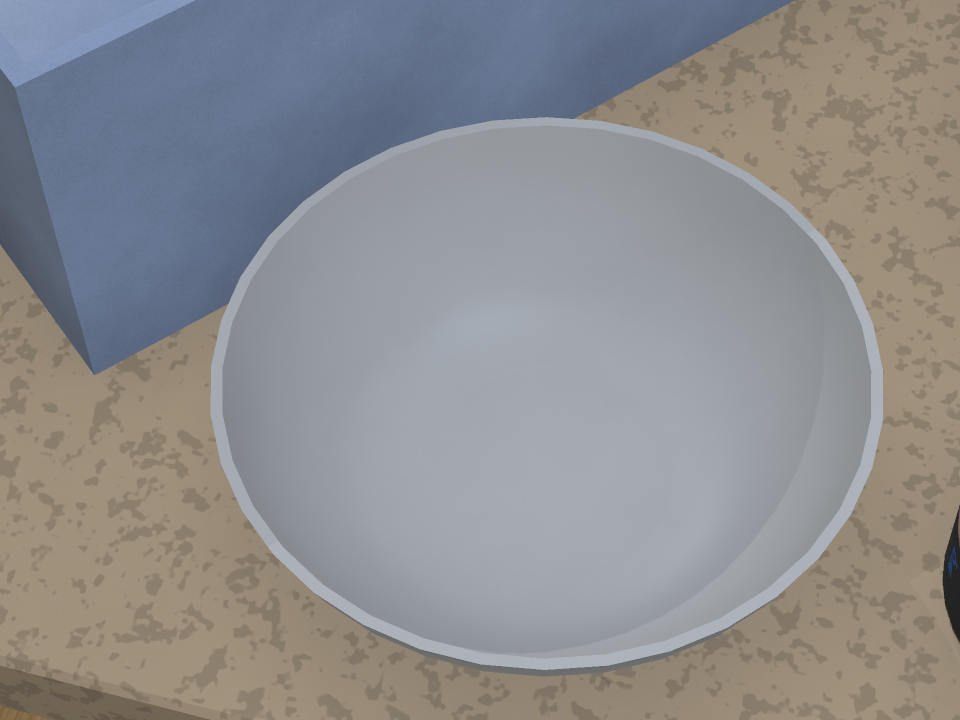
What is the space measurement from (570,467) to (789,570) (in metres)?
0.091

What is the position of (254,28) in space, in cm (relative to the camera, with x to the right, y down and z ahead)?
(-5.8, -8.5, 57.1)

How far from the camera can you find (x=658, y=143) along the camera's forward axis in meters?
0.612

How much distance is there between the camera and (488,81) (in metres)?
0.646

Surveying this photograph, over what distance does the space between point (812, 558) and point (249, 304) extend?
16.2 centimetres

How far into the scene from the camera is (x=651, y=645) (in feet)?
1.712

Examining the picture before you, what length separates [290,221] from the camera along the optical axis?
0.598m

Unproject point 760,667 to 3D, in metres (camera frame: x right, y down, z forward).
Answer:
(0.072, 0.079, 0.575)

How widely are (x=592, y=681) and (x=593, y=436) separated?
0.073 metres

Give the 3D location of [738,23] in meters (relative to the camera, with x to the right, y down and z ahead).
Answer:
(0.081, -0.106, 0.703)

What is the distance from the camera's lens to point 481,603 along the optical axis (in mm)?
581

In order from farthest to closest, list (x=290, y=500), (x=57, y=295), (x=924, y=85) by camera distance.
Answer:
(x=924, y=85)
(x=57, y=295)
(x=290, y=500)

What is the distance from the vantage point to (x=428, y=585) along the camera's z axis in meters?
0.582

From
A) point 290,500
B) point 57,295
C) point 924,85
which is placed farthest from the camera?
point 924,85

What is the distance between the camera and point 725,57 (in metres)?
0.699

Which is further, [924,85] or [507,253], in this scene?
[924,85]

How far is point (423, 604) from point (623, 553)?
0.057 metres

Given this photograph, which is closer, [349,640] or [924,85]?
[349,640]

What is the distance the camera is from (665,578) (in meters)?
0.584

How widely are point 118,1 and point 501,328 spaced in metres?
0.181

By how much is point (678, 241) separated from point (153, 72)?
0.156 metres

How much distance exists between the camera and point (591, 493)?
602 mm
